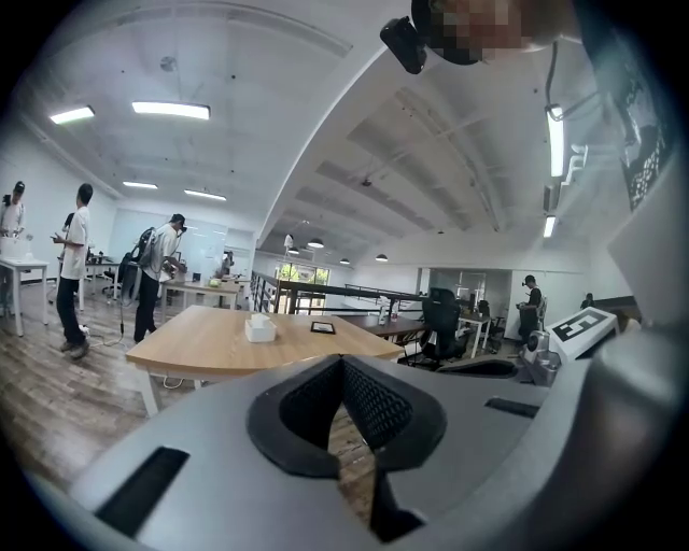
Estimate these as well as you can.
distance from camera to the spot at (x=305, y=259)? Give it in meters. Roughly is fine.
6.09 meters

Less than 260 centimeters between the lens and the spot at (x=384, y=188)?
no

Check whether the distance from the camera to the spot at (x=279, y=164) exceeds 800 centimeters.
no

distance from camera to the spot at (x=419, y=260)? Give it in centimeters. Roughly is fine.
571 centimeters

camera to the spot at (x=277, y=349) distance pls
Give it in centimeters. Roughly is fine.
62 centimeters

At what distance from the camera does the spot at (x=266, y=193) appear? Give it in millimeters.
4591 millimeters

